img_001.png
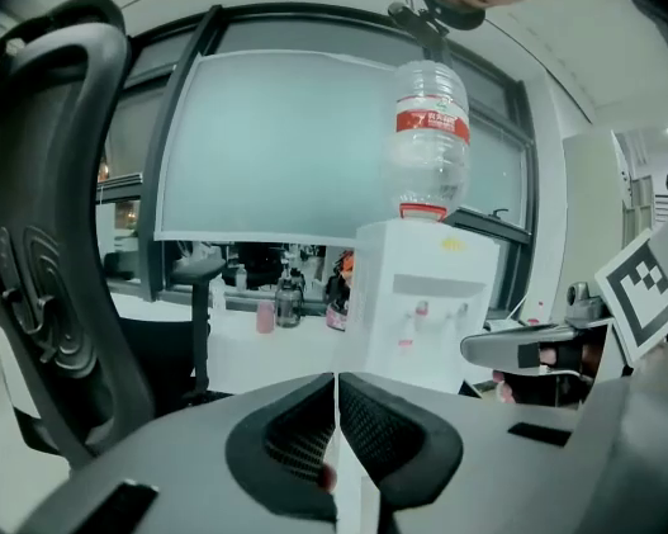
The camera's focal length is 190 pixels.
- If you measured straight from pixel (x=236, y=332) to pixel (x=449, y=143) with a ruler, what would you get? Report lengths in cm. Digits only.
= 94.1
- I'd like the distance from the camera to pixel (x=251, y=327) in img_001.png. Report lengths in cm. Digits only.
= 77.7
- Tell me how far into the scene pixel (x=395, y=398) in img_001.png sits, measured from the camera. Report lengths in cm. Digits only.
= 7.1
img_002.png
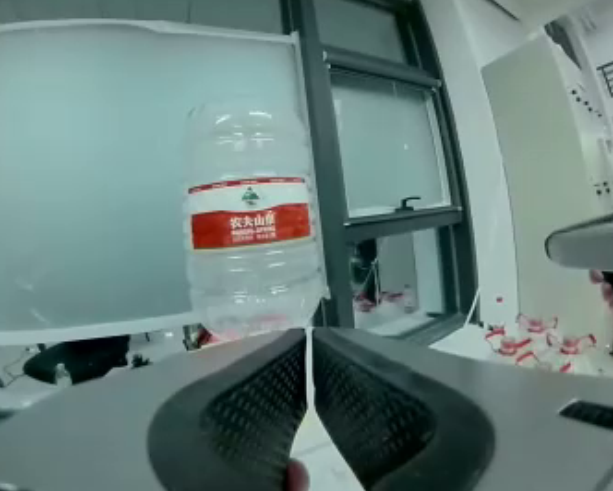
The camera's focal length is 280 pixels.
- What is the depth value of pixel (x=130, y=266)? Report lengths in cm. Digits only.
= 87.3
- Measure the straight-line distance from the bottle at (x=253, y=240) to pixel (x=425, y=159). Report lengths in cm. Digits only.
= 133.9
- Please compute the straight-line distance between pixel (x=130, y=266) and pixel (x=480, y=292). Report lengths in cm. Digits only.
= 165.9
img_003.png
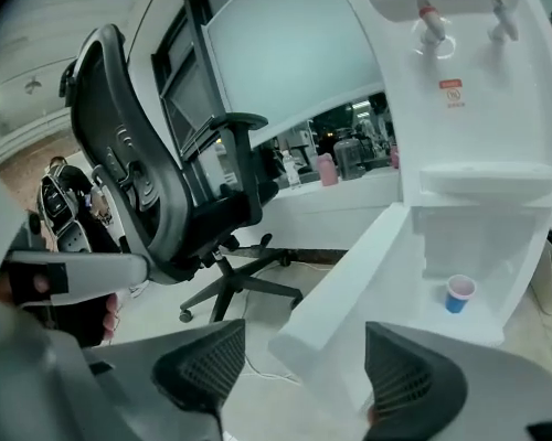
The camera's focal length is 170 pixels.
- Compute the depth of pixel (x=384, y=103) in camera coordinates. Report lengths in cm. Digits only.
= 63.6
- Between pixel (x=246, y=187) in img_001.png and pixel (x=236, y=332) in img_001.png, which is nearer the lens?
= pixel (x=236, y=332) in img_001.png
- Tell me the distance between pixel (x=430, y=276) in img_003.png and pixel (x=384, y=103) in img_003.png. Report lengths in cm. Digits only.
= 81.9
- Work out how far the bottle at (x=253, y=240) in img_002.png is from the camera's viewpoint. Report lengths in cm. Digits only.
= 40.5
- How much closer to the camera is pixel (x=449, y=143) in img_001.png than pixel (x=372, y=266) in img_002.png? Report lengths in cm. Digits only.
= 139.3
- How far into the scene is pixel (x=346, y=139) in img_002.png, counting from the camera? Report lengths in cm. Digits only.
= 119.5
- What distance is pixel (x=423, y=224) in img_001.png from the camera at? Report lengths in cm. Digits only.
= 33.7
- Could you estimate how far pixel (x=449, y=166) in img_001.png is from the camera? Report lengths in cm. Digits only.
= 36.6
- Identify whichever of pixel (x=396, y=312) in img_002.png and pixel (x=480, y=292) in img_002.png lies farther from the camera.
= pixel (x=396, y=312) in img_002.png
